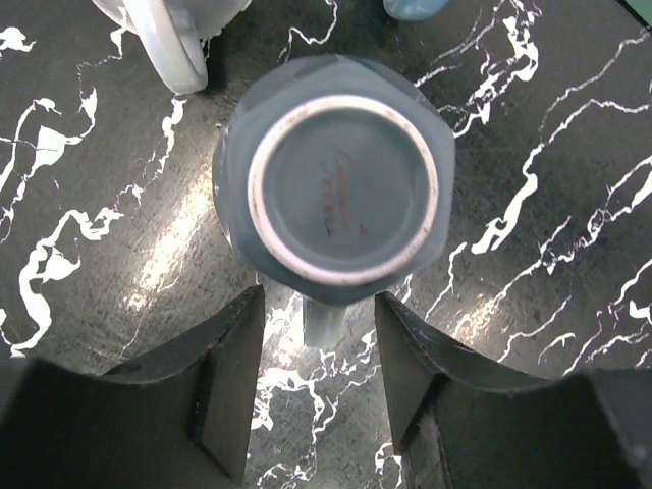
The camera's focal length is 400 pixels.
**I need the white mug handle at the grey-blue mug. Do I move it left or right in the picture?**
Right.

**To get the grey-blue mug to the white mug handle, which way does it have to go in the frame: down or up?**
Up.

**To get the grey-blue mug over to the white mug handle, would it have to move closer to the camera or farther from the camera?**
Farther.

